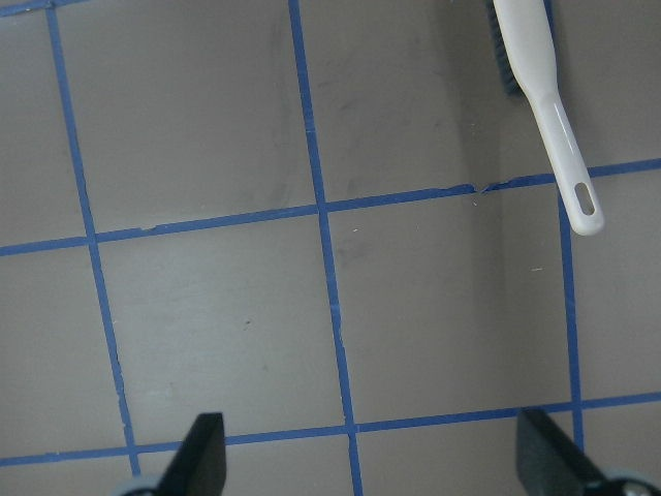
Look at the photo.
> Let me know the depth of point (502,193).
478 mm.
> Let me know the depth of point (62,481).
545 mm.
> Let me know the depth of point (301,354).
511 mm.
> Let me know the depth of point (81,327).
519 mm.
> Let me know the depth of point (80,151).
494 mm.
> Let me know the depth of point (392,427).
516 mm.
